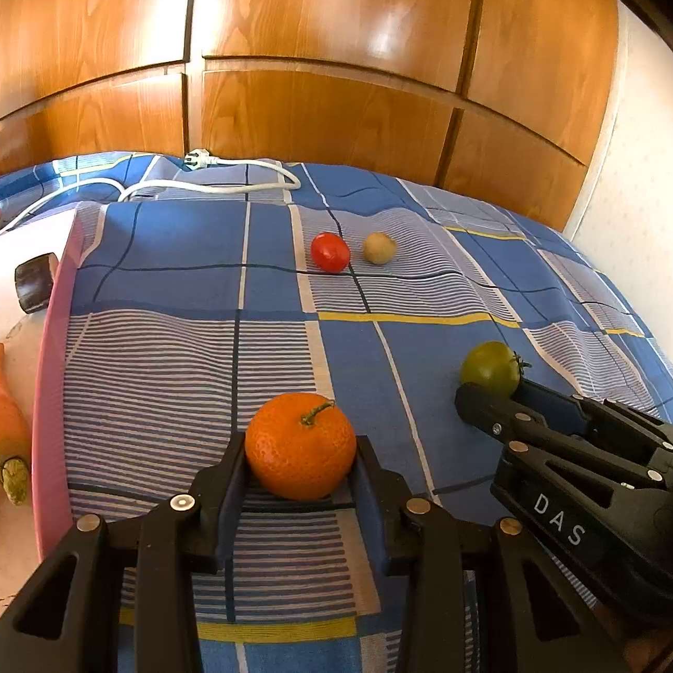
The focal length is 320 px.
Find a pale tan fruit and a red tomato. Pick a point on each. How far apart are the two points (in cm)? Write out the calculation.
Pale tan fruit: at (380, 249), depth ~ 21.8 cm
Red tomato: at (328, 249), depth ~ 20.4 cm
Gap across the image ~ 4.0 cm
Depth gap = 21.8 - 20.4 = 1.4 cm
Distance = sqrt(gap across the image**2 + depth gap**2) = sqrt(4.0**2 + 1.4**2) = 4.2 cm
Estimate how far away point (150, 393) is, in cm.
13.2
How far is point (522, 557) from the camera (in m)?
0.050
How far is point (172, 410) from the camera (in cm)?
12.8
